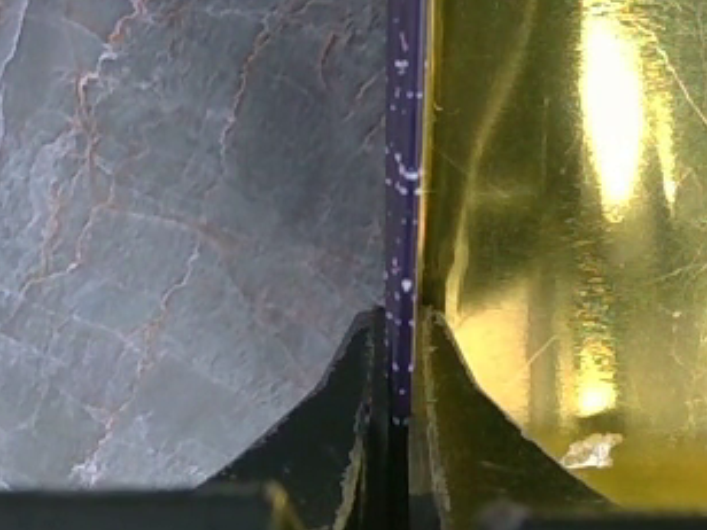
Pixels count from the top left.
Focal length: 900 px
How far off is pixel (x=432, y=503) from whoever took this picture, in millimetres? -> Approximately 77 mm.
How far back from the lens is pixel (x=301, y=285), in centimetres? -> Approximately 16.5 cm.
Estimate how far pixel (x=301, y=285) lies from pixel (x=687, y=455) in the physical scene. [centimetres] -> Approximately 8.1 cm.
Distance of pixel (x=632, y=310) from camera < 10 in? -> Yes.
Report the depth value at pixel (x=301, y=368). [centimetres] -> Approximately 17.2 cm.
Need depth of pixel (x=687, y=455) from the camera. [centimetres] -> Approximately 17.0 cm.
